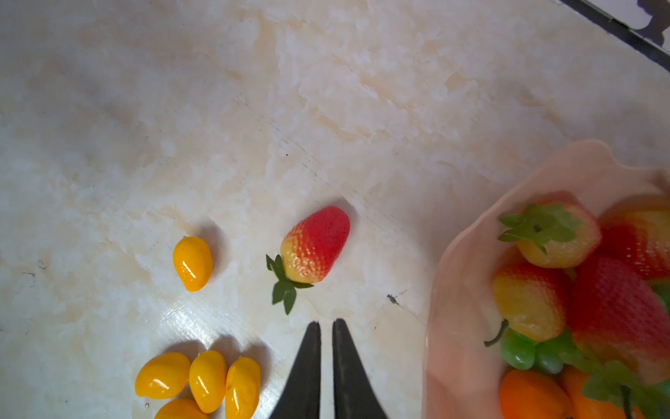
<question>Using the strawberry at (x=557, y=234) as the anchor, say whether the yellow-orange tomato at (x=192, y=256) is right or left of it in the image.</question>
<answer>left</answer>
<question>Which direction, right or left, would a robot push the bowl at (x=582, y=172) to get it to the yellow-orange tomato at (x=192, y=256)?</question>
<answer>left</answer>
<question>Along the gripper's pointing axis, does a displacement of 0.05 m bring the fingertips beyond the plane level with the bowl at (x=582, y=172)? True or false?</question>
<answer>false</answer>
